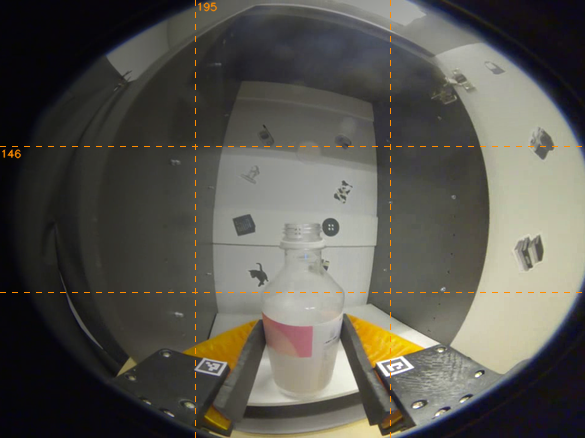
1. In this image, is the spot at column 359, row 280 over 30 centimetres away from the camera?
yep
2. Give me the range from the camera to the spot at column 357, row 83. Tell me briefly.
About 38.2 centimetres from the camera.
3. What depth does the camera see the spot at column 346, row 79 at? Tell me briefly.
About 37.1 centimetres from the camera.
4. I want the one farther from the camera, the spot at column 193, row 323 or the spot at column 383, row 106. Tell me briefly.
the spot at column 383, row 106
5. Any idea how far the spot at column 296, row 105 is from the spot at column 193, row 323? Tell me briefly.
It's about 58.4 centimetres.
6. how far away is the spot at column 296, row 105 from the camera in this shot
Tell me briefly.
44.4 centimetres.
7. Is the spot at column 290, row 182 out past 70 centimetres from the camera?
nope
